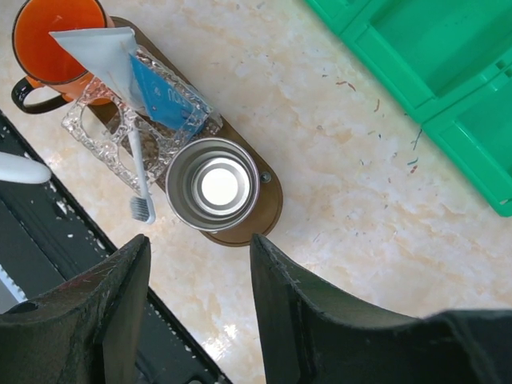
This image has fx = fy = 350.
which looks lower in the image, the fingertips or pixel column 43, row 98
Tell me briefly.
The fingertips are lower in the image.
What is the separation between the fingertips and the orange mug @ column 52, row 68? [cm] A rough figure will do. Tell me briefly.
Roughly 28 cm.
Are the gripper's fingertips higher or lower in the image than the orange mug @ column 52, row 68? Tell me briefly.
The gripper's fingertips are lower in the image.
